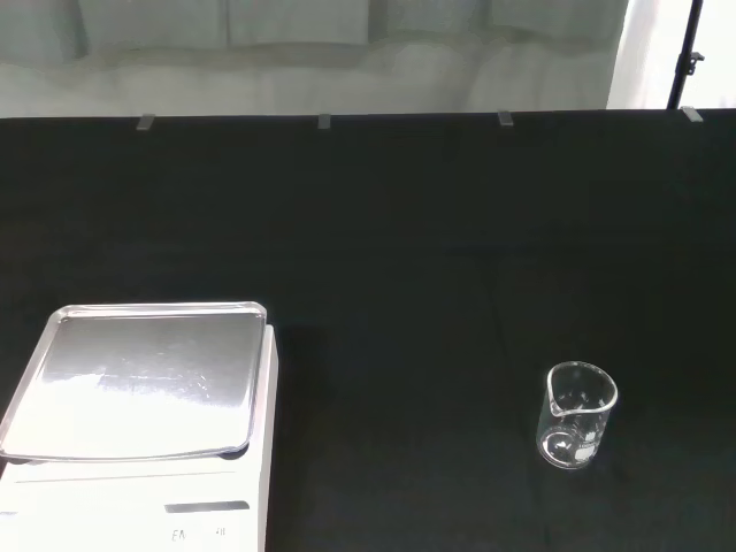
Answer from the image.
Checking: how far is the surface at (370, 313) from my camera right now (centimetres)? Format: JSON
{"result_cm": 72.7}
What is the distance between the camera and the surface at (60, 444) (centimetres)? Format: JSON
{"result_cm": 51.8}
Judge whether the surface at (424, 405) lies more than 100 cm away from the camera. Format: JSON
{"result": false}
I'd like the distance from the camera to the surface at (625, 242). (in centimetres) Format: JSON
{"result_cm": 81.9}
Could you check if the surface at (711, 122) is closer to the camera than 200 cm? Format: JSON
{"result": true}
